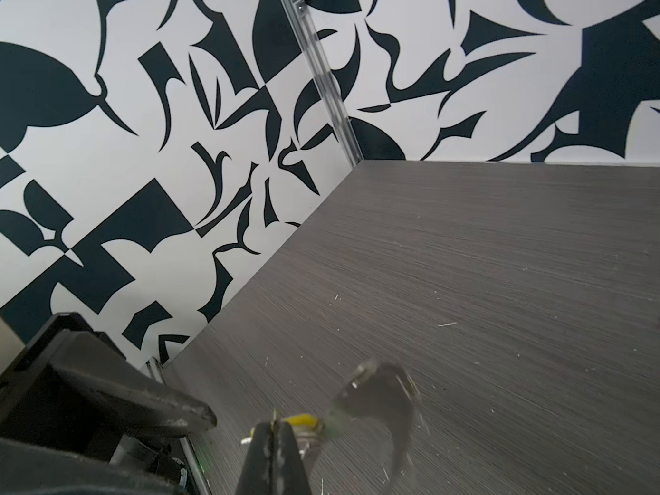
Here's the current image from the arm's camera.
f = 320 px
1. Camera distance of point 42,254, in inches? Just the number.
20
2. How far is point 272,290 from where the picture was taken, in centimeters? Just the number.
67
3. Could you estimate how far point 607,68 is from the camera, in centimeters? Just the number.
52
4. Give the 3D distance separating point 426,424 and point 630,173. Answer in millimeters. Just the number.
445
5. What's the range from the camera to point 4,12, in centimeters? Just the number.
42
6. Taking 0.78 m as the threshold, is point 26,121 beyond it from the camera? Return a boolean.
false
